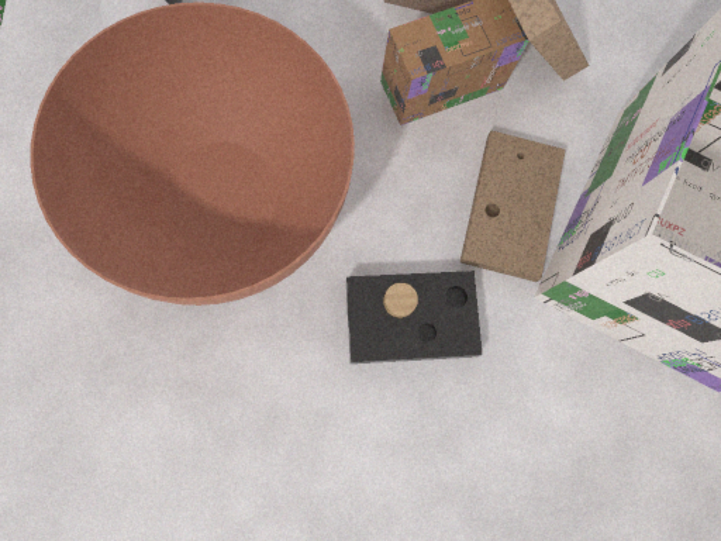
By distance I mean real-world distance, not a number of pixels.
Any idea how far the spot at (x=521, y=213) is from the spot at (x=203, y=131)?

about 24cm

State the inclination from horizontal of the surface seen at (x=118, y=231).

about 51 deg

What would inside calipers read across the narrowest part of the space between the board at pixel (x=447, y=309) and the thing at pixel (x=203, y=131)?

about 4cm

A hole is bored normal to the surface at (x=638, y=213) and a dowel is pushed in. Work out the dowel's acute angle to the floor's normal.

about 90 deg

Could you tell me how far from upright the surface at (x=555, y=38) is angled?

about 0 deg

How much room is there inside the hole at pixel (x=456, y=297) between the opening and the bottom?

about 1cm

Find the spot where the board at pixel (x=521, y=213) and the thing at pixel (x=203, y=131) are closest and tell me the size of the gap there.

about 10cm

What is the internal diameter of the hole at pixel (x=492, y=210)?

about 1cm

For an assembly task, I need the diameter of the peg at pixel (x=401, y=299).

about 2cm

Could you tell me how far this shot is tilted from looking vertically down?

about 13 deg

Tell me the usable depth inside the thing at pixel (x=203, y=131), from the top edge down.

about 9cm

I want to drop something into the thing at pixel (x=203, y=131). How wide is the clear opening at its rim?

about 19cm

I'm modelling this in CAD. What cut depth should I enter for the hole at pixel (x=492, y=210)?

about 1cm

